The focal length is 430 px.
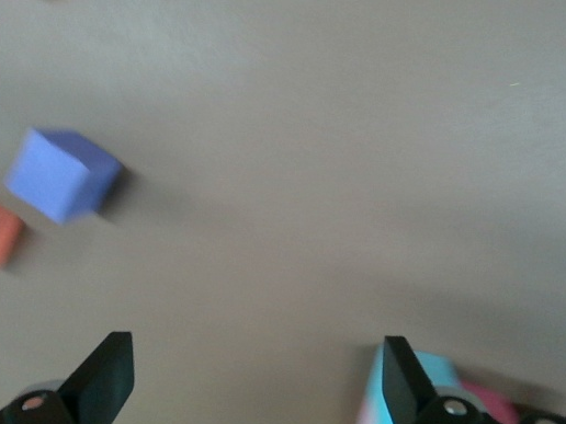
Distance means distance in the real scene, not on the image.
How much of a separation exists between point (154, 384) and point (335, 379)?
200 millimetres

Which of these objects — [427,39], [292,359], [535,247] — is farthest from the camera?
[292,359]

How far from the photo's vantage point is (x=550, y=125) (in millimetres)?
371

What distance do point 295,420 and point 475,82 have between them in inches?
15.23

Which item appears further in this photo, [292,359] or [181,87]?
[292,359]

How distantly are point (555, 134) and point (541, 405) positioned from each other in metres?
0.271

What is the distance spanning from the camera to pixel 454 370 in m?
0.432

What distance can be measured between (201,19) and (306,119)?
0.442 feet

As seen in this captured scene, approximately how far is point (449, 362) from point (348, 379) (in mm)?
104

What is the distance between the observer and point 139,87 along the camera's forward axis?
0.407m

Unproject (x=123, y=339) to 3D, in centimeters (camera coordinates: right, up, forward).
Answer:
(-5.4, -4.3, 14.4)

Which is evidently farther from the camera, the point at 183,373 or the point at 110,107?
the point at 183,373

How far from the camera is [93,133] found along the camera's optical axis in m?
0.422

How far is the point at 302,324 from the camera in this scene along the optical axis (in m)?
0.440

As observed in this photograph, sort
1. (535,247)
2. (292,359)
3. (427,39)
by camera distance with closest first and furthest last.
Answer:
(427,39), (535,247), (292,359)

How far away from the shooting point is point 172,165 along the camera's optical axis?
0.420 meters

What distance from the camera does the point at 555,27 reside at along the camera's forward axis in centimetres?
35.4

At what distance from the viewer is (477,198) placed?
0.393 meters

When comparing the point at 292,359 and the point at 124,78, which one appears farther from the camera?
the point at 292,359

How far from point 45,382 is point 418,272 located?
0.429 metres

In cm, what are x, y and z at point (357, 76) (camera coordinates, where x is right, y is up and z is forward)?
(6.7, 12.4, 38.1)

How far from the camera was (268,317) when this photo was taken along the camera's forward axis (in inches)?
17.44

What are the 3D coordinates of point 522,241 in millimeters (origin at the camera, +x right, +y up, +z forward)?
(225, -28, 396)
